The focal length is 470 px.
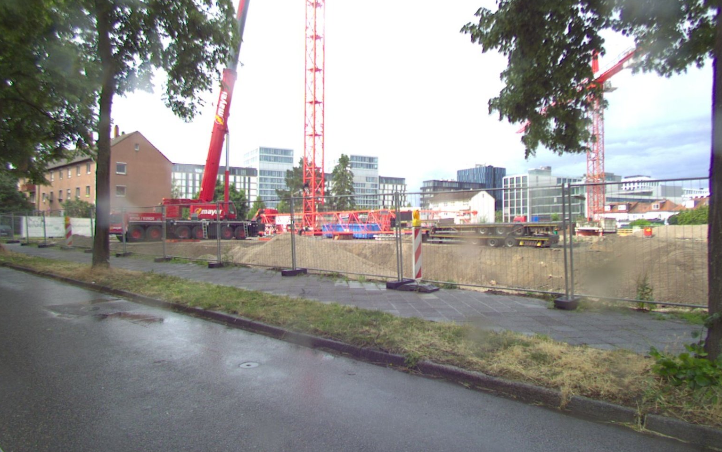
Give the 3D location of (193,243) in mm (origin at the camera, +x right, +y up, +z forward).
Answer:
(-14646, -1467, 40928)

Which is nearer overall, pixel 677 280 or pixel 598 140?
pixel 598 140

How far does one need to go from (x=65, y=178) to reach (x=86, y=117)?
1923 inches

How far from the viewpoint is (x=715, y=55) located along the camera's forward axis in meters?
3.95

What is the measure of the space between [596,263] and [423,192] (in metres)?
23.8

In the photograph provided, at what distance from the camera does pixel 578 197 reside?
7.64 metres

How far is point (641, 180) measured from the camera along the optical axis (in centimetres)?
704

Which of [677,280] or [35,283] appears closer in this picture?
[35,283]

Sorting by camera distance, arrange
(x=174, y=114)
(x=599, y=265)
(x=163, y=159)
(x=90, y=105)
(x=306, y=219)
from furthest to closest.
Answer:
1. (x=163, y=159)
2. (x=306, y=219)
3. (x=599, y=265)
4. (x=90, y=105)
5. (x=174, y=114)

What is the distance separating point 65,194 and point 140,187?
12.1 meters

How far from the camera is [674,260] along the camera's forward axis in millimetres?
25963

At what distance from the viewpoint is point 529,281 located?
30.8 metres

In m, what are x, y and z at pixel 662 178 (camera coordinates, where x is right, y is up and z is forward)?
(4.41, 0.69, 6.96)

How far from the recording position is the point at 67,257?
1908 centimetres

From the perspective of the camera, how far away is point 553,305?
2462 cm

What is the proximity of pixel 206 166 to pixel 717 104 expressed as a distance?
47040mm

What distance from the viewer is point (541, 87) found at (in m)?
5.80

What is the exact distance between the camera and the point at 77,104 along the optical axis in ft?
64.3

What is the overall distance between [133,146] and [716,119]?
6349 centimetres

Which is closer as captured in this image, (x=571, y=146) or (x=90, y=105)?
(x=571, y=146)

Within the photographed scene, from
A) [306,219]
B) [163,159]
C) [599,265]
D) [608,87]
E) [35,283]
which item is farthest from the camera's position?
[163,159]

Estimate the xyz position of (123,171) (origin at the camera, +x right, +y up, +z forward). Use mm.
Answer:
(-31013, 6915, 60470)

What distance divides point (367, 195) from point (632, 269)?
2272cm
